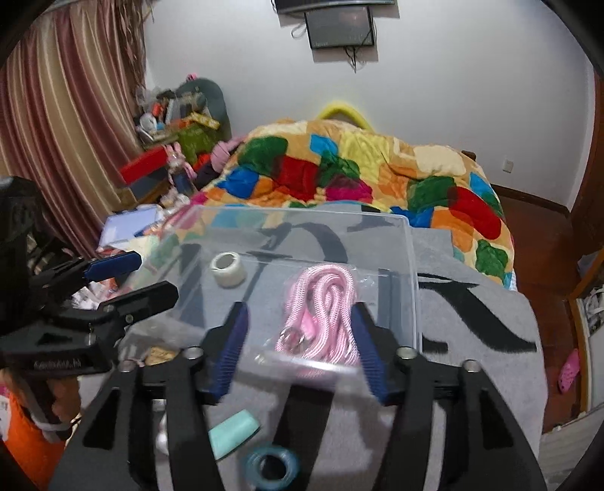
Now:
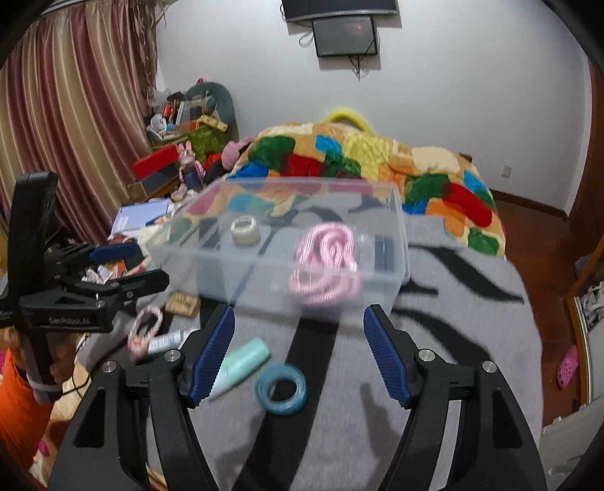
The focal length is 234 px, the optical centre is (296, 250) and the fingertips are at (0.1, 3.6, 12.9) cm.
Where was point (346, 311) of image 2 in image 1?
[343, 378]
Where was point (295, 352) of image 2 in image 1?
[284, 429]
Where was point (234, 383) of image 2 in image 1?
[223, 454]
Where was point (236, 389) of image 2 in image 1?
[225, 460]
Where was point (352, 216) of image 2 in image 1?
[352, 236]
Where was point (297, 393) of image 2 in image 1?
[287, 474]
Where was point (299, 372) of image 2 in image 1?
[289, 452]
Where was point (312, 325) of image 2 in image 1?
[304, 394]
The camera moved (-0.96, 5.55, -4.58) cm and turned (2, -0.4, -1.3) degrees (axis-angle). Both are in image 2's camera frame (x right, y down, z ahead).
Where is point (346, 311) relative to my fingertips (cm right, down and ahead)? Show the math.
Match in image 1: (343, 378)
Lens distortion: too large to triangulate
Depth ≈ 19.3 cm
Right of the camera ≈ 4.3 cm
Down from the camera ≈ 5.2 cm
From the fingertips = (right, down, depth) − fingertips = (4.3, 5.2, 19.3) − (0.1, 3.6, 12.9) = (4.2, 1.6, 6.4) cm
Between the fingers? no
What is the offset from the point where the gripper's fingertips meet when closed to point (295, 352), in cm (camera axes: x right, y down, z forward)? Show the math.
Match in image 1: (284, 429)
Lens distortion: too large to triangulate
Depth ≈ 19.0 cm
Right of the camera ≈ -0.2 cm
Down from the camera ≈ 8.9 cm
From the fingertips = (right, down, depth) − fingertips = (-0.2, 8.9, 19.0) − (0.1, 3.6, 12.9) = (-0.3, 5.3, 6.1) cm
Between the fingers? no
